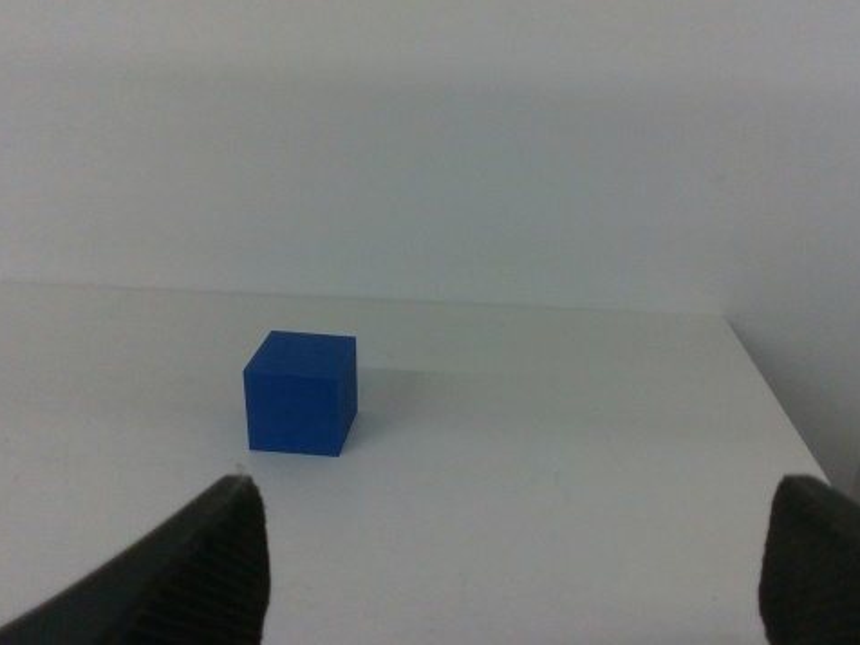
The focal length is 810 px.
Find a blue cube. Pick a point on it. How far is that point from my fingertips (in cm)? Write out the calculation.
Where the fingertips would meet: at (511, 544), depth ≈ 11.9 cm
Blue cube: at (302, 365), depth ≈ 44.2 cm
Forward = object depth − fingertip depth = 44.2 − 11.9 = 32.3 cm
Right of the fingertips ≈ -9.3 cm
Down from the fingertips ≈ -0.9 cm
Straight-line distance = √(forward² + right² + down²) = √(32.3² + (-9.3)² + (-0.9)²) = 33.6 cm
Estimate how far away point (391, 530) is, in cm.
39.8
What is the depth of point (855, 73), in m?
0.576
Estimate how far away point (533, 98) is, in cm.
58.3
